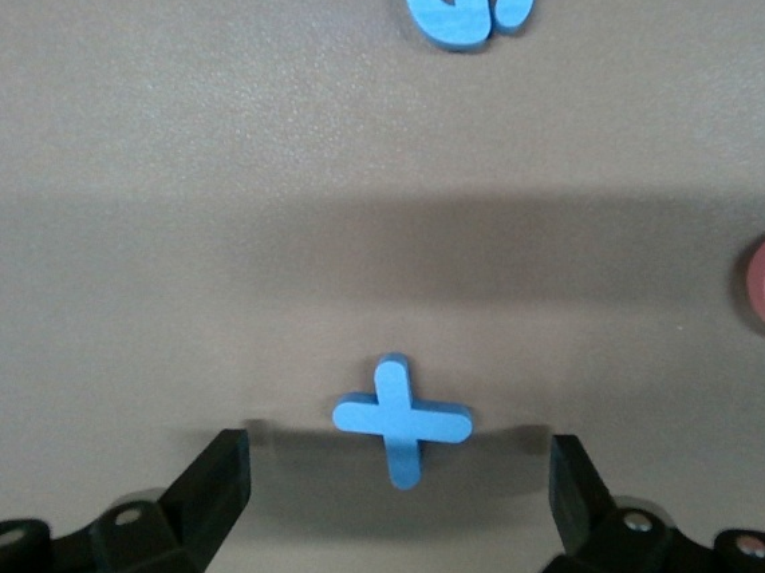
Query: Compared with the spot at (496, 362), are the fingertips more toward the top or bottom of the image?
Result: bottom
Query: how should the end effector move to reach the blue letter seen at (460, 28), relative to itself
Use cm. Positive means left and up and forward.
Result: (-1.7, 12.2, -2.9)
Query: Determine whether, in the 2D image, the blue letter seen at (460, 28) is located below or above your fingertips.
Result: above
